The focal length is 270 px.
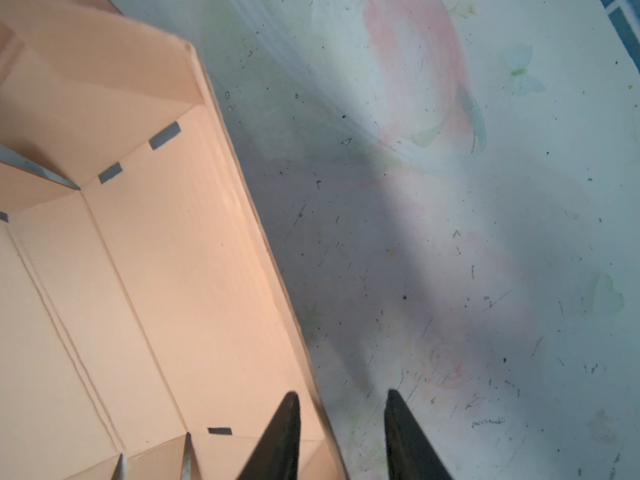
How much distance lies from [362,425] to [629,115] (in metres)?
0.37

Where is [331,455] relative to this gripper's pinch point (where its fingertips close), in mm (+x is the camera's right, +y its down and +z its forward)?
(-2, 23, 8)

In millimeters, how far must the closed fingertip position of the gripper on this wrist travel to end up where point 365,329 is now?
109

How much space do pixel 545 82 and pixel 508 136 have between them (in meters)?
0.07

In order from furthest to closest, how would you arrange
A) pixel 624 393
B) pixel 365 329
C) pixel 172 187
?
pixel 624 393, pixel 365 329, pixel 172 187

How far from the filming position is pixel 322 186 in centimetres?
20.6

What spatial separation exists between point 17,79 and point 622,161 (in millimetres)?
415

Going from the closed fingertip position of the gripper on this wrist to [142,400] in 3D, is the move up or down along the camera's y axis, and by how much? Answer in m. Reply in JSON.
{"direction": "down", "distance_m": 0.044}

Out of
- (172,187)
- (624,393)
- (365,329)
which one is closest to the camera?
(172,187)

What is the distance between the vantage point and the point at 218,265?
17.0cm

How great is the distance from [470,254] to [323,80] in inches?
6.91

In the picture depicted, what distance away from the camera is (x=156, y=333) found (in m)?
0.18

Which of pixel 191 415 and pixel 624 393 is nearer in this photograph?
pixel 191 415

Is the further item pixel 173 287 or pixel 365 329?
pixel 365 329

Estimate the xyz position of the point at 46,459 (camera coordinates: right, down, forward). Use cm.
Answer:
(-16.2, 12.1, 16.6)

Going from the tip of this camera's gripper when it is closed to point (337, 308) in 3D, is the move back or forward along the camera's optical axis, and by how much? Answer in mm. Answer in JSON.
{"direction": "forward", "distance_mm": 104}

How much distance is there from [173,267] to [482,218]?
0.24m

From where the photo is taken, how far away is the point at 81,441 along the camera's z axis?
0.568ft

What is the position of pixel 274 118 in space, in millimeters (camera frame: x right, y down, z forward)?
(-33, -84, 207)

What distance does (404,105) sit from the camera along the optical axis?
0.726 feet

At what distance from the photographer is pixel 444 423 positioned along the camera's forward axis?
198mm

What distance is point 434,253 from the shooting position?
21.1 centimetres

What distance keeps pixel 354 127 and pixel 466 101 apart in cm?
10.4

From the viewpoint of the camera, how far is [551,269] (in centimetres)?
22.3

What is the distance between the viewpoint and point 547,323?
0.22 meters

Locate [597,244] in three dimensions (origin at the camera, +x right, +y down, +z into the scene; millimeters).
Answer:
(253, 3, 231)
